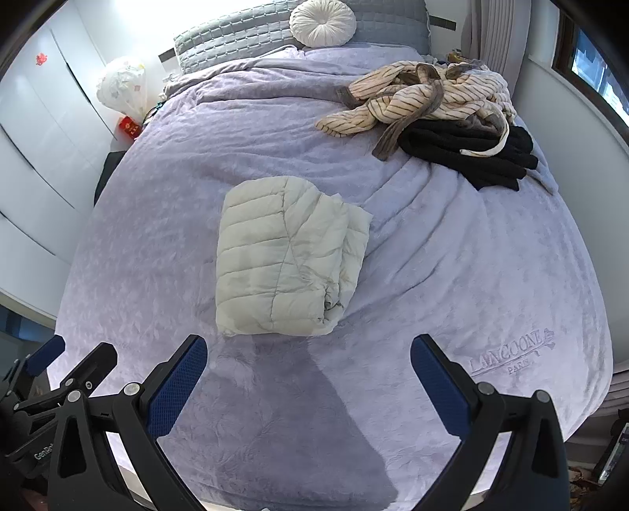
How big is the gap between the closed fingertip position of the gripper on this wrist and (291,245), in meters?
0.251

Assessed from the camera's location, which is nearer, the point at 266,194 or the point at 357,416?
the point at 357,416

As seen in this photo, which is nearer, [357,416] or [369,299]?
[357,416]

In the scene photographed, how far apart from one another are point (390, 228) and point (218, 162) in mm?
507

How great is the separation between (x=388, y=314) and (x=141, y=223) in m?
0.696

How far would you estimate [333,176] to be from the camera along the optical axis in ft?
1.810

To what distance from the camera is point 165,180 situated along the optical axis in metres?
0.669

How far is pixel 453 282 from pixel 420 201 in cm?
19.1

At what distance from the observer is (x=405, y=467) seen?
0.257 meters

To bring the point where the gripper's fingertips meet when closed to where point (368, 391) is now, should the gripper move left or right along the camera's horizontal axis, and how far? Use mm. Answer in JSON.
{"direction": "right", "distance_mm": 95}

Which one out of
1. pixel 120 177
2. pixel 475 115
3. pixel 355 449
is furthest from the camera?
pixel 120 177

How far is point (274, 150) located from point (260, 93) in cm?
45.5

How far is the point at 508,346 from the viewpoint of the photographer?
317 millimetres

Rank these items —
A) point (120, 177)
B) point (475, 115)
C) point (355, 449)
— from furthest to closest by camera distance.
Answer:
1. point (120, 177)
2. point (475, 115)
3. point (355, 449)

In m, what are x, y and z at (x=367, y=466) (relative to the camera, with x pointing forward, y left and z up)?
(0.280, -0.095, -0.310)

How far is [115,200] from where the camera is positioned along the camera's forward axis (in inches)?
27.05

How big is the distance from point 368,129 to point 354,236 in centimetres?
40.5

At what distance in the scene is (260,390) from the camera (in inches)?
14.48

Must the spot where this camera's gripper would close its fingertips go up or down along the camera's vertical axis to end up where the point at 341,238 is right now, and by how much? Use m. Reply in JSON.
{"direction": "up", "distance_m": 0.082}

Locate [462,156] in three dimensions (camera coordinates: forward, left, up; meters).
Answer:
(0.460, -0.379, 0.275)

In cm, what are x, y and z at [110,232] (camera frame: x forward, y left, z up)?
(61.3, 66.2, 12.4)

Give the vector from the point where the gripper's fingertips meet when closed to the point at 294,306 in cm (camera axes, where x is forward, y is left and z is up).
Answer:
(19.2, 1.8, -1.3)

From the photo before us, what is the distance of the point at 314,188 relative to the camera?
0.392m

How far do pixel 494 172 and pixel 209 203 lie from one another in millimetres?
750

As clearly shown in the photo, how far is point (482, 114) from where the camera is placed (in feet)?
1.437

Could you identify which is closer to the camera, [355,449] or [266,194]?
[355,449]

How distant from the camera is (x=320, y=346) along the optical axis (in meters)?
0.390
